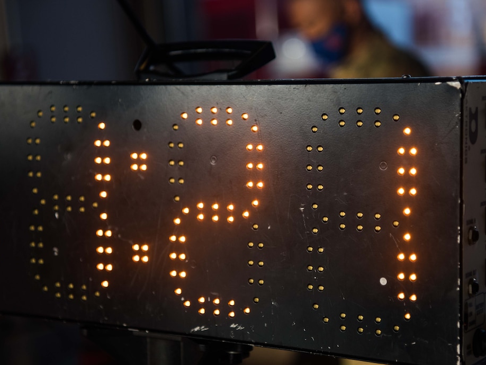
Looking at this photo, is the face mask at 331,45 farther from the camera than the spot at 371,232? Yes
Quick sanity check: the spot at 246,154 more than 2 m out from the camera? No
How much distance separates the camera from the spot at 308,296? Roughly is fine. In this image, the depth of the spot at 308,296 is roughly 1.4 m.
